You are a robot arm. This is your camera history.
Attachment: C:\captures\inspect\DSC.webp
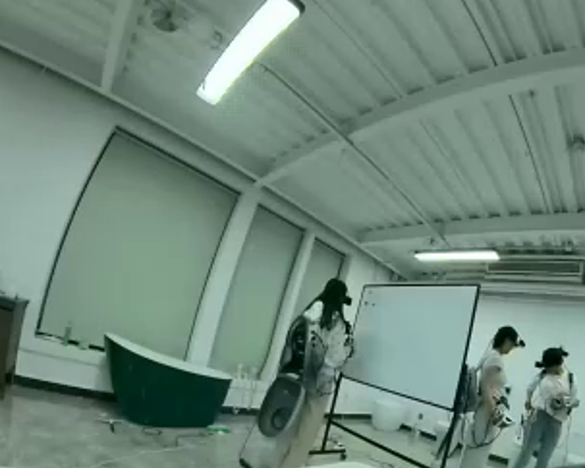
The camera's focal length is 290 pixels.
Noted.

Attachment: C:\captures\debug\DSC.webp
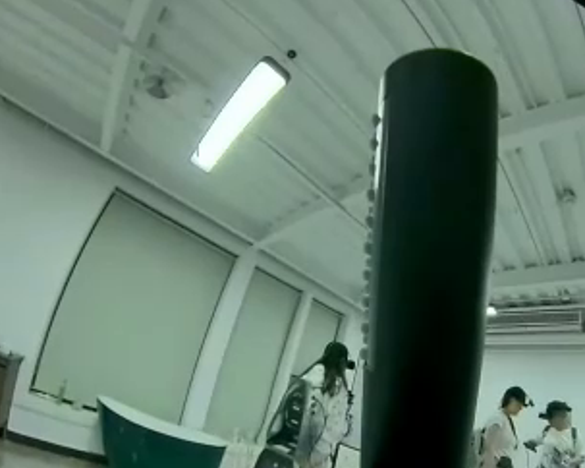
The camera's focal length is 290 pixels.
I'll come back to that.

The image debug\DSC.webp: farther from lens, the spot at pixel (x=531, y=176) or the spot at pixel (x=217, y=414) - the spot at pixel (x=217, y=414)
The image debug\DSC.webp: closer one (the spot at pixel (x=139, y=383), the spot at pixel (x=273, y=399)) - the spot at pixel (x=139, y=383)
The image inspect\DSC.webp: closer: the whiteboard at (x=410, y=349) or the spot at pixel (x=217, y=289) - the whiteboard at (x=410, y=349)
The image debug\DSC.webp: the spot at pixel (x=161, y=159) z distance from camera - 4.21 m
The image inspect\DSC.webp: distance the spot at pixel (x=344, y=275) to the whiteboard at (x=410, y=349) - 3.32 m
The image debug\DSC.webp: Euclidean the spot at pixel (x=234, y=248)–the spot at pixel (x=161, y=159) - 1.66 m
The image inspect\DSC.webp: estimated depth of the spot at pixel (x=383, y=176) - 3.70 m
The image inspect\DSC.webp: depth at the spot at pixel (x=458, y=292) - 2.40 m
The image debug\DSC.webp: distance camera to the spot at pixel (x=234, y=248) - 4.91 m
